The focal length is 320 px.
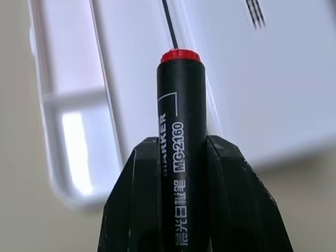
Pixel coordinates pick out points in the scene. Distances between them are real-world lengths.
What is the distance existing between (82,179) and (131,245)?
10.9 centimetres

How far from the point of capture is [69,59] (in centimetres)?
19.3

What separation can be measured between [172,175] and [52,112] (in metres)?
0.11

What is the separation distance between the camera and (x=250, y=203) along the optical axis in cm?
8.2

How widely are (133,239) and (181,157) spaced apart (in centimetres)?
3.5

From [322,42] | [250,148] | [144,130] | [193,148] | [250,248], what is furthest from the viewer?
[144,130]

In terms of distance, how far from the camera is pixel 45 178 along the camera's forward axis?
176 mm

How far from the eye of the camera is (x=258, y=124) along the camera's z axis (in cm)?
16.2

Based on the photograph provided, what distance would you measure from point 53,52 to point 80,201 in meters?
0.09

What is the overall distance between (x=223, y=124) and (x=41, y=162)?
0.10m

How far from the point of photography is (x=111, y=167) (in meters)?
0.18

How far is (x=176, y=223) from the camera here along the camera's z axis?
0.10 meters

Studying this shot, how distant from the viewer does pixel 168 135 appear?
4.14 inches

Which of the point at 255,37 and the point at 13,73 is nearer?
the point at 255,37

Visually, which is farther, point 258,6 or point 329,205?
point 329,205

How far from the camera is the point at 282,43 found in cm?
15.7

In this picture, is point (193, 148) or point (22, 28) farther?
point (22, 28)

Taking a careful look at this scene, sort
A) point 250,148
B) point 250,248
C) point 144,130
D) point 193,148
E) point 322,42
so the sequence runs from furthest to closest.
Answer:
point 144,130 → point 250,148 → point 322,42 → point 193,148 → point 250,248

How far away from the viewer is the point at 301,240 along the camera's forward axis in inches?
7.19

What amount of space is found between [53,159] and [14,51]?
0.07 metres

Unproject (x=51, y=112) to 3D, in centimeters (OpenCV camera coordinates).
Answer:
(-6.8, -0.8, 18.3)

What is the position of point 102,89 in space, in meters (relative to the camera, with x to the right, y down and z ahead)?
(-0.039, -0.022, 0.190)

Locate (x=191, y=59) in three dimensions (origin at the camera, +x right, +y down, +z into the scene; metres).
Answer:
(0.008, -0.023, 0.110)
